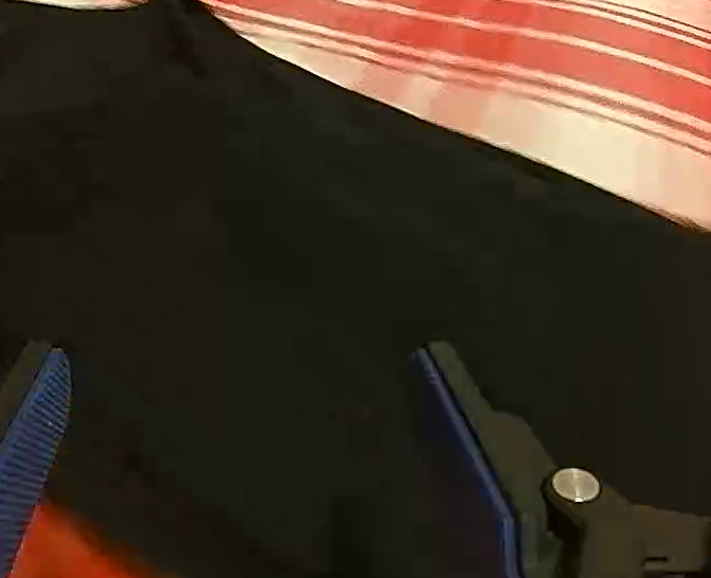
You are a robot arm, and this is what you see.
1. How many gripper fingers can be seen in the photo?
Two
2. Tell me the distance between the camera and point 226,379. I need it in cm.
18.7 cm
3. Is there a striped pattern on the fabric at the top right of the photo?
Yes, the fabric at the top right has stripes.
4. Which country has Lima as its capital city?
Lima is the capital city of Peru.
5. Please tell me the depth of the spot at 333,248 as seen from the camera. I need it in cm.
21.9 cm
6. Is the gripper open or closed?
Open
